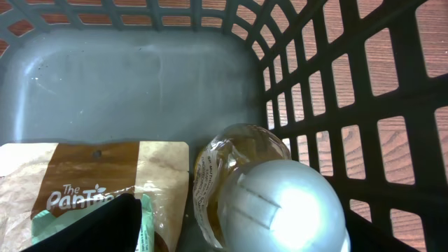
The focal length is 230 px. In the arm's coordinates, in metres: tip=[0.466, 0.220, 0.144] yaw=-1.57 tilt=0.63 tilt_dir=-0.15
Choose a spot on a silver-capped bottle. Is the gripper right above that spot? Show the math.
Silver-capped bottle: pixel (266, 189)
Spot straight below the gripper: (222, 206)
Error right in the image ≈ 0.007 m
Error up in the image ≈ 0.011 m
Image right, in the arm's axes = (cos(yaw), sin(yaw)) = (cos(-1.57), sin(-1.57)) = (0.001, -1.000)
Image up, in the arm's axes = (-sin(yaw), cos(yaw)) = (1.000, 0.001)
Move = error right * image right + error up * image up = 0.007 * (0.001, -1.000) + 0.011 * (1.000, 0.001) = (0.011, -0.007) m
New position = tip + move = (0.466, 0.220) + (0.011, -0.007) = (0.477, 0.213) m
Length of the move = sqrt(0.011^2 + (-0.007)^2) = 0.013 m
Lined up (within 0.02 m)? 0.013 < 0.02, so yes
